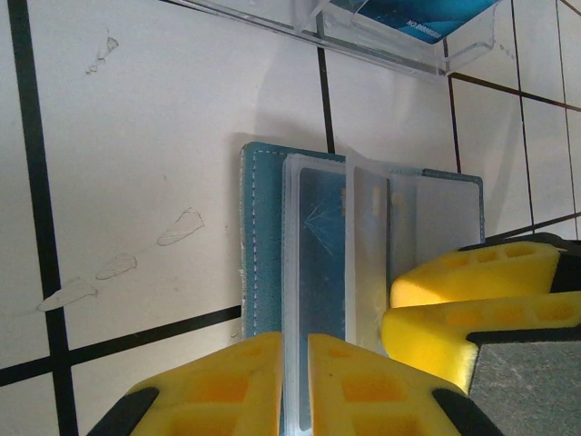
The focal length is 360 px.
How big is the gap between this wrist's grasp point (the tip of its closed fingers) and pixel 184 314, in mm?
35

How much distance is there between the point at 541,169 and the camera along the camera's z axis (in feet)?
0.919

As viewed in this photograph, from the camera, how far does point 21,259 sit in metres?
0.084

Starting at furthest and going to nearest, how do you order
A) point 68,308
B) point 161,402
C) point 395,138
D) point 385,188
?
1. point 395,138
2. point 385,188
3. point 68,308
4. point 161,402

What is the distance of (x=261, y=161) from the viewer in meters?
0.120

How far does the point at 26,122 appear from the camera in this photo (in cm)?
8.6

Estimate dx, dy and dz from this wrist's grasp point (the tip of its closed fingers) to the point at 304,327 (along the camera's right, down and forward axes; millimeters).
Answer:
(4, 2, 28)

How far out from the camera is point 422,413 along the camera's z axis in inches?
2.28

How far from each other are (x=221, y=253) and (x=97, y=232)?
3.6 centimetres

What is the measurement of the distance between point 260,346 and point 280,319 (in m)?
0.037

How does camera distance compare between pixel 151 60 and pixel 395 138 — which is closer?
pixel 151 60

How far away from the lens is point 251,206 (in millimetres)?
118

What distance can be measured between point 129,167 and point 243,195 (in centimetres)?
3.5

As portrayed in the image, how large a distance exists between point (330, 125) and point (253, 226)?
0.057m

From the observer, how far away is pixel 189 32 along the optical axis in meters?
0.112

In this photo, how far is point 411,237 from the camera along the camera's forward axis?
16.0 cm

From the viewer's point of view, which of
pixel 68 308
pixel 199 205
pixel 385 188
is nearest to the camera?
pixel 68 308

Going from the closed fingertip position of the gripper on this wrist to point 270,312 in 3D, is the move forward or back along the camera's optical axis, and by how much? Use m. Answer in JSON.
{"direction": "forward", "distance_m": 0.024}

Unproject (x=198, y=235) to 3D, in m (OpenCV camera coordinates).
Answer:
(-0.028, 0.005, 0.110)

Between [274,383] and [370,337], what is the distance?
78mm

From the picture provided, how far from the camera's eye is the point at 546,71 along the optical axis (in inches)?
11.66

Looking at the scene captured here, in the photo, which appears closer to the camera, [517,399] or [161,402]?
[161,402]

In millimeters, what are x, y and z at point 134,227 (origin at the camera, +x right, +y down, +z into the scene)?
(-43, 2, 100)

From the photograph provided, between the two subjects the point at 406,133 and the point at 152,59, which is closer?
the point at 152,59

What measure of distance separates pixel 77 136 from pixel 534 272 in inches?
6.15

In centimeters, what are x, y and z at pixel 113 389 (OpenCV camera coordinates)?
(-4.7, 4.5, 9.4)

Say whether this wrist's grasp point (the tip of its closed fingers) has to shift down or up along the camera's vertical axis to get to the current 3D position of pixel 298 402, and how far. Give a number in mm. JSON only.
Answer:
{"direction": "down", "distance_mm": 27}
